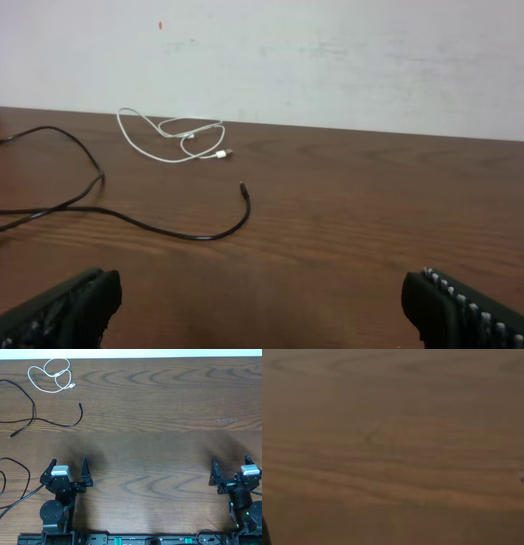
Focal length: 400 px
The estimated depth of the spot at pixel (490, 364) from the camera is 51.9cm.
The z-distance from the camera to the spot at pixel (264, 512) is 35.2cm.
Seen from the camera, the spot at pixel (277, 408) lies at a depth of 48.2cm.
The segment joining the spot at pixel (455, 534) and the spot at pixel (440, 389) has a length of 22.0cm.
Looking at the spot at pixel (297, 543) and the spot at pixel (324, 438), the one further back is the spot at pixel (324, 438).
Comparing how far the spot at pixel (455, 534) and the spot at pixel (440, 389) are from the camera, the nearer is the spot at pixel (455, 534).
